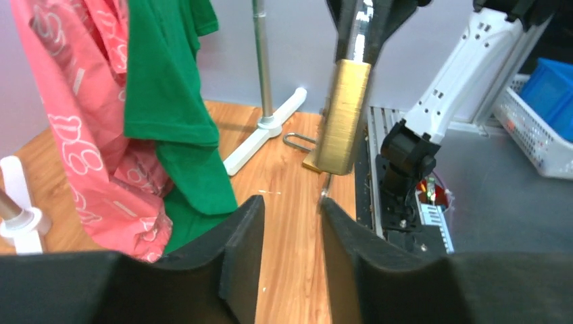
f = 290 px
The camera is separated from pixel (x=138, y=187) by 17 inches.
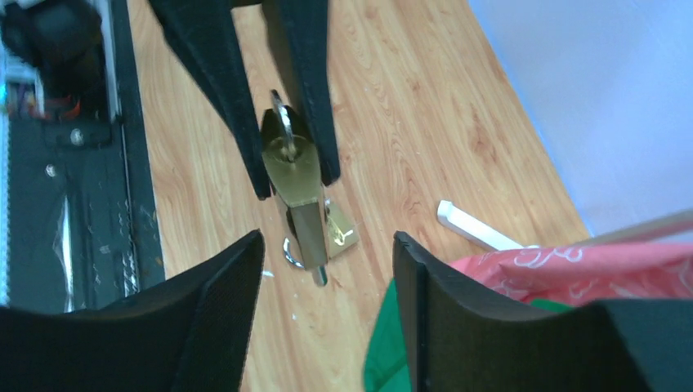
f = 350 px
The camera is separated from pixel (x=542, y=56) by 27 inches.
